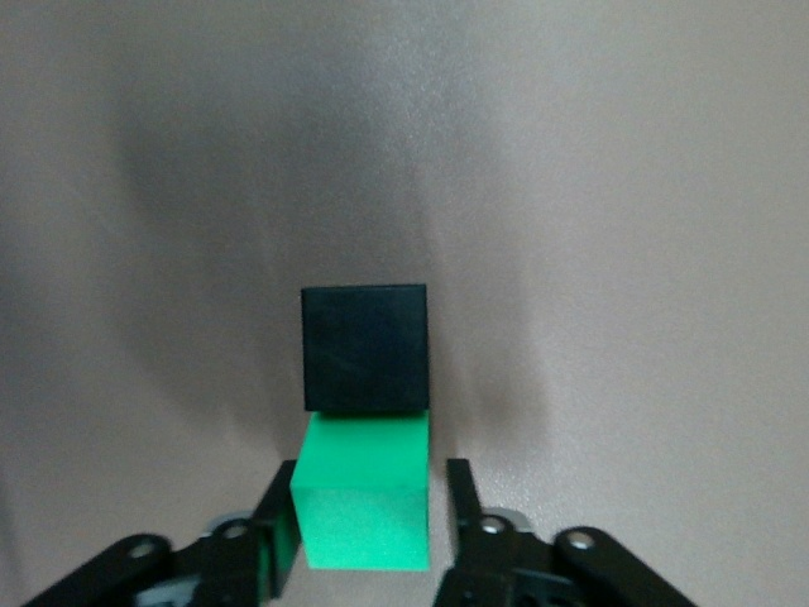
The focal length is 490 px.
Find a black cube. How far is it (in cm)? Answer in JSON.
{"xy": [364, 348], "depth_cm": 13.1}
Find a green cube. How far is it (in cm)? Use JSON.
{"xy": [364, 500], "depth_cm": 12.4}
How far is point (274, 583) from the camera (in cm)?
12.2
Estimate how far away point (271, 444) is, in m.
0.17
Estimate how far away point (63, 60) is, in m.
0.17
